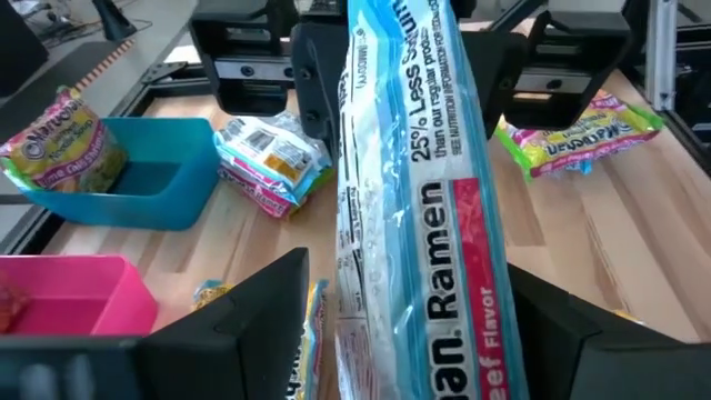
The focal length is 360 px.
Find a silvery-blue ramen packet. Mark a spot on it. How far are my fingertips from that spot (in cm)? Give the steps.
Where the fingertips would meet: pixel (391, 266), depth ≈ 11.0 cm
Silvery-blue ramen packet: pixel (428, 343), depth ≈ 6.6 cm
Forward = object depth − fingertip depth = 6.6 − 11.0 = -4.4 cm
Right of the fingertips ≈ 0.3 cm
Down from the fingertips ≈ 0.7 cm
Distance = √(forward² + right² + down²) = √((-4.4)² + 0.3² + 0.7²) = 4.5 cm
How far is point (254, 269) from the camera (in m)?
0.360
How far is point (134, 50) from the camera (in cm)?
281.4
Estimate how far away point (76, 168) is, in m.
0.400
